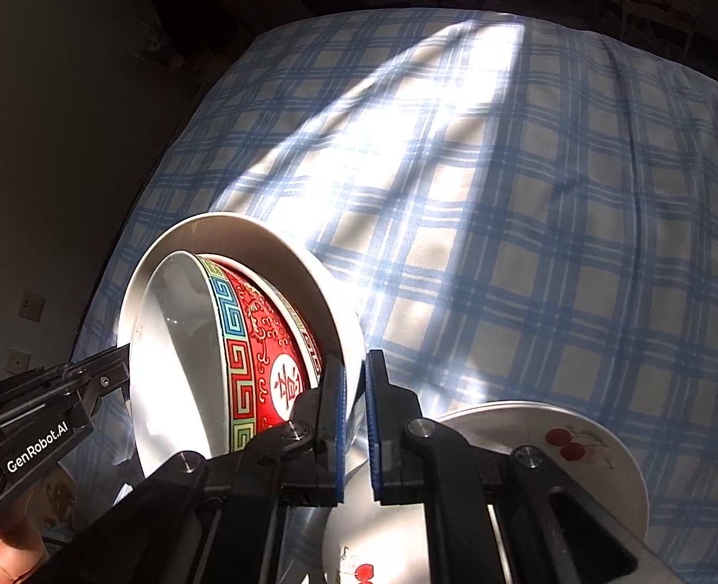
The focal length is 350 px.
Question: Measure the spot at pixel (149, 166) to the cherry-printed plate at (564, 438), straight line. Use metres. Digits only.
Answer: 1.305

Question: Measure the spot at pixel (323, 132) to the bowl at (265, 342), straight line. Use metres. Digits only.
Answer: 0.232

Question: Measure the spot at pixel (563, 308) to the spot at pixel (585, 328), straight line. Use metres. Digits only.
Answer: 0.019

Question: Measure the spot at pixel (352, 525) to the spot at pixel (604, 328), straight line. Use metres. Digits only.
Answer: 0.195

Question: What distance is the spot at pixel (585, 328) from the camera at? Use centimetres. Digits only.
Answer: 18.0

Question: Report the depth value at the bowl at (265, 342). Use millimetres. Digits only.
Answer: 117

